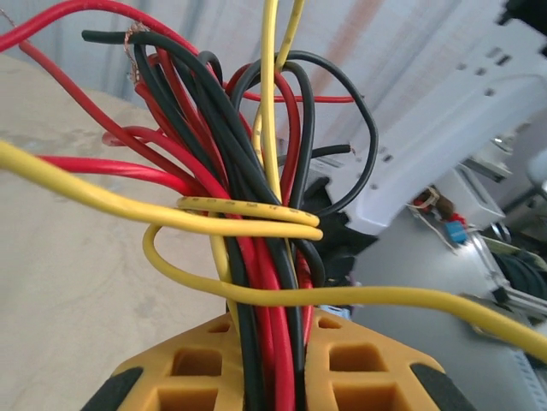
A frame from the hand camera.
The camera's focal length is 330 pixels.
Depth estimate for the point at (531, 232), please. 119.5 inches
What is the distance between the camera and the point at (476, 377)? 19.1 inches
What's the distance to the point at (450, 326) from the camera position? 20.9 inches
how far is it the point at (517, 304) to the point at (531, 232) 120.8 inches
I'd like the distance from the camera to the point at (71, 271). 12.5 inches
how much further back is the point at (517, 304) compared to the point at (344, 210) 13.0 inches
What's the distance to the point at (281, 319) from the camera position? 2.5 inches
